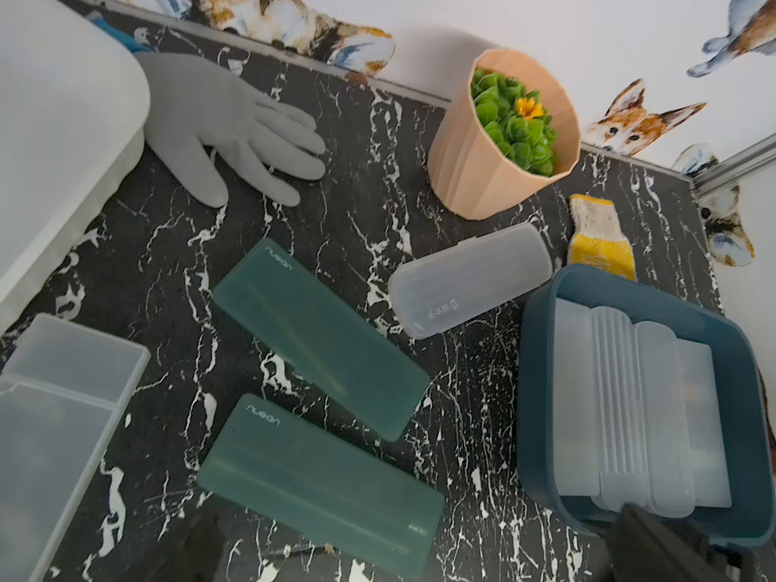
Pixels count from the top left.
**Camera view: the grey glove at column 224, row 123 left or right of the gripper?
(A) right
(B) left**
B

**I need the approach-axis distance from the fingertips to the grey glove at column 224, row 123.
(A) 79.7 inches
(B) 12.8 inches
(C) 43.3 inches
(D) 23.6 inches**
B

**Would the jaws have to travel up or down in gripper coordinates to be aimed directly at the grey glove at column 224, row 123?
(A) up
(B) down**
A

